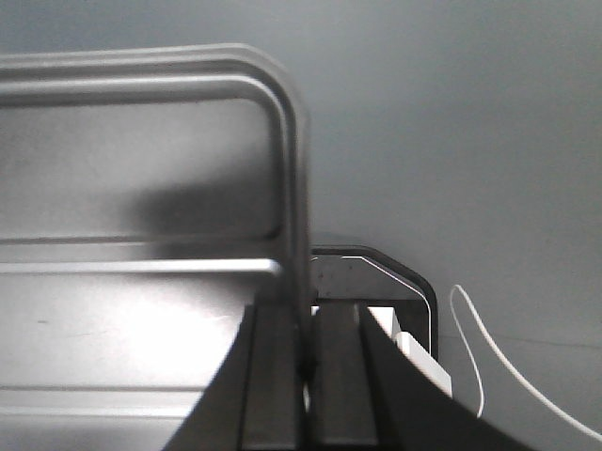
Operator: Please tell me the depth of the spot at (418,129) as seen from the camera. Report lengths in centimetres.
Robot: Roughly 89.4 cm.
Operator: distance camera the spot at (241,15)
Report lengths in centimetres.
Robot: Roughly 127.7 cm.
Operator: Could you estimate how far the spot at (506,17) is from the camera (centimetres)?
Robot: Roughly 94.5 cm.
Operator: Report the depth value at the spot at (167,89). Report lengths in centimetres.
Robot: Roughly 12.8 cm.
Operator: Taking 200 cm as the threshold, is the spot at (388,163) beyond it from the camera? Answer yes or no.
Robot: No.
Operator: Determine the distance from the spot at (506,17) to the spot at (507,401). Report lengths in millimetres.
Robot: Roughly 1046 mm.
